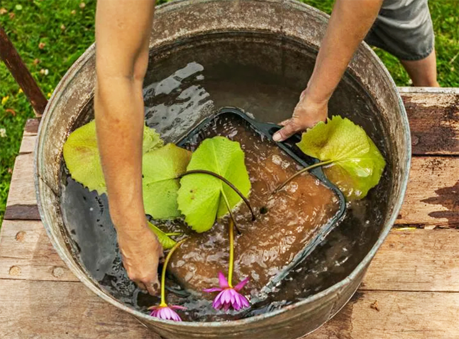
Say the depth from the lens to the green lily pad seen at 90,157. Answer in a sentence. The depth is 4.6 feet.
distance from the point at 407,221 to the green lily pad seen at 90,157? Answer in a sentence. It comes to 1.9 feet.
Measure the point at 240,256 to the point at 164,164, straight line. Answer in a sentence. It's about 0.7 feet.
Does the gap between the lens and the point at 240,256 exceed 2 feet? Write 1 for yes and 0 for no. 1
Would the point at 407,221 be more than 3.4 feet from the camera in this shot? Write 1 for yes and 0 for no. 1
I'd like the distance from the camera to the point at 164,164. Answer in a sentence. The depth is 4.5 feet.
